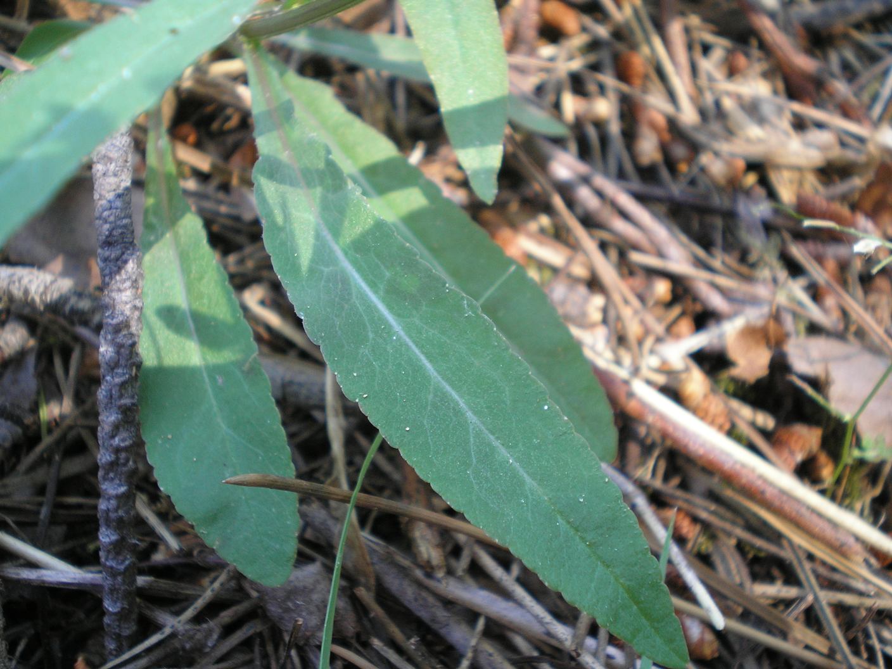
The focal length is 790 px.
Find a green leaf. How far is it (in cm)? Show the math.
Pixel: (207, 390)
Edge pixels: (153, 118), (257, 579)
Span in pixels = sqrt((257 - 153)^2 + (579 - 118)^2) = 473 px
Physical span: about 7.6 cm
Distance from the camera = focal length * physical span / span in pixels = 790 * 7.6 / 473 = 12.7 cm
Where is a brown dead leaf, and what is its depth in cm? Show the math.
Pixel: (753, 349)
Edge pixels: (733, 376), (774, 320)
Span in pixels = sqrt((774 - 733)^2 + (376 - 320)^2) = 69 px
Physical span: about 1.4 cm
Distance from the camera = focal length * physical span / span in pixels = 790 * 1.4 / 69 = 16.0 cm
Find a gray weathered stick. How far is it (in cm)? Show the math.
Pixel: (118, 387)
Edge pixels: (118, 133), (118, 655)
Span in pixels = 655 - 133 = 522 px
Physical span: about 7.8 cm
Distance from the camera = focal length * physical span / span in pixels = 790 * 7.8 / 522 = 11.8 cm
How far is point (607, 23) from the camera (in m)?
0.201
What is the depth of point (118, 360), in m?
0.117
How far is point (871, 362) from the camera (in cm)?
16.4
